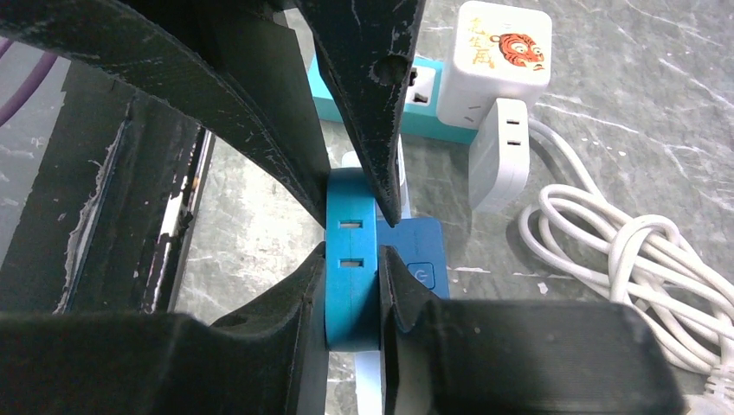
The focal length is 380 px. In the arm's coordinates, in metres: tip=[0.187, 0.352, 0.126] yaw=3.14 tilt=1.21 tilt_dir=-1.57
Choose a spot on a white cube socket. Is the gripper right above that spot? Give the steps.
White cube socket: pixel (498, 60)
Spot straight below the gripper: (359, 252)
Error right in the picture ≈ 0.076 m
Error up in the picture ≈ 0.115 m
Picture right, in the arm's axes = (cos(yaw), sin(yaw)) = (cos(3.14), sin(3.14)) = (-1.000, 0.002)
Picture up, in the arm's axes = (-sin(yaw), cos(yaw)) = (-0.002, -1.000)
Move = error right × picture right + error up × picture up = 0.076 × (-1.000, 0.002) + 0.115 × (-0.002, -1.000) = (-0.076, -0.115) m
New position = tip + move = (0.187, 0.352) + (-0.076, -0.115) = (0.111, 0.237) m
Length of the move = √((-0.076)² + (-0.115)²) = 0.138 m
Lined up (within 0.02 m)? 0.138 ≥ 0.02, so no
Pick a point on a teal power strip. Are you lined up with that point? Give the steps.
Teal power strip: pixel (421, 124)
Spot straight below the gripper: (359, 252)
Error right in the picture ≈ 0.040 m
Error up in the picture ≈ 0.119 m
Picture right, in the arm's axes = (cos(yaw), sin(yaw)) = (cos(3.14), sin(3.14)) = (-1.000, 0.002)
Picture up, in the arm's axes = (-sin(yaw), cos(yaw)) = (-0.002, -1.000)
Move = error right × picture right + error up × picture up = 0.040 × (-1.000, 0.002) + 0.119 × (-0.002, -1.000) = (-0.040, -0.119) m
New position = tip + move = (0.187, 0.352) + (-0.040, -0.119) = (0.147, 0.233) m
Length of the move = √((-0.040)² + (-0.119)²) = 0.126 m
Lined up (within 0.02 m)? 0.126 ≥ 0.02, so no
